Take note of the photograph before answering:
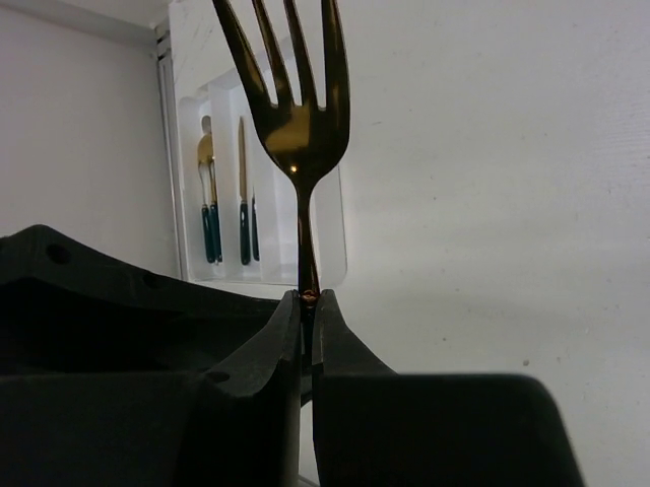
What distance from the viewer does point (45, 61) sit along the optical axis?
658mm

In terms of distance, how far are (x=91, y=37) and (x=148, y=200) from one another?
304 millimetres

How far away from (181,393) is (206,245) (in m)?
0.58

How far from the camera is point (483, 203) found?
0.33 metres

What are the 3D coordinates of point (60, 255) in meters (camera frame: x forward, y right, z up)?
(0.125, -0.084, -0.003)

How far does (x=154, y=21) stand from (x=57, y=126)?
0.805 feet

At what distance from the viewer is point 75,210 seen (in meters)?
0.68

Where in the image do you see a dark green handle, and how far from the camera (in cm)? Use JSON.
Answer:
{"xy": [245, 231], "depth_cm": 53.7}

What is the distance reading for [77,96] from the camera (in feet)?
2.27

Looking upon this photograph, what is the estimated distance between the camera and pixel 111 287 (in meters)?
0.13

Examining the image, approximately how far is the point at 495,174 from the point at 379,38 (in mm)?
178

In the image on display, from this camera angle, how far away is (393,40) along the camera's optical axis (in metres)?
0.38

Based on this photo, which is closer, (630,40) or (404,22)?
(630,40)

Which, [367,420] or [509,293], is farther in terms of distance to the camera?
[509,293]

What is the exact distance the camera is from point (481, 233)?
33.5cm

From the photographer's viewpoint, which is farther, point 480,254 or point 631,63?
point 480,254

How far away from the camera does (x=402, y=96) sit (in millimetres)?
374

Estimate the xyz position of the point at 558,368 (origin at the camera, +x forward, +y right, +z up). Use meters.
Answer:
(0.303, 0.176, -0.093)
